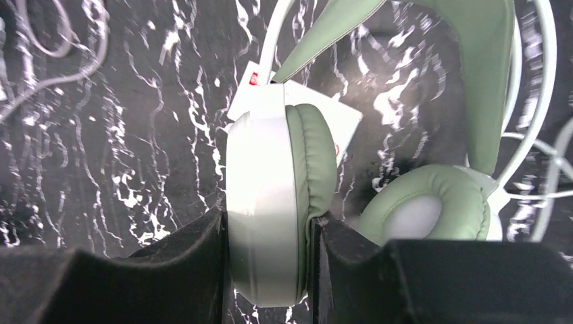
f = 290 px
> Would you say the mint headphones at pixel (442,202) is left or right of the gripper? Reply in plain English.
With respect to the fingers, the mint headphones at pixel (442,202) is located on the right.
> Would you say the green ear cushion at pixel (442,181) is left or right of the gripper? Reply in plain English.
With respect to the fingers, the green ear cushion at pixel (442,181) is located on the right.
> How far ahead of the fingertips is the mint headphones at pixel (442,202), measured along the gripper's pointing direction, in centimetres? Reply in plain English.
Projected onto the approach axis, the distance from the fingertips to the mint headphones at pixel (442,202) comes to 2.0 cm.
